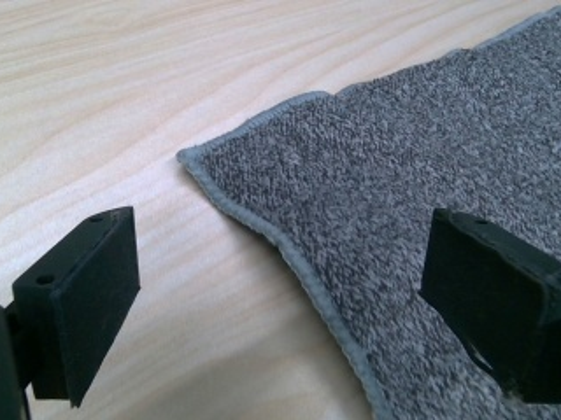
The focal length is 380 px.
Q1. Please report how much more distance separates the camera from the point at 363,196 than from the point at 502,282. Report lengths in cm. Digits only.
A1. 8.1

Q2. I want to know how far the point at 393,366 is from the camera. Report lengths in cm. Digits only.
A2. 12.6

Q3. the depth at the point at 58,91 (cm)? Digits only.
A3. 15.1

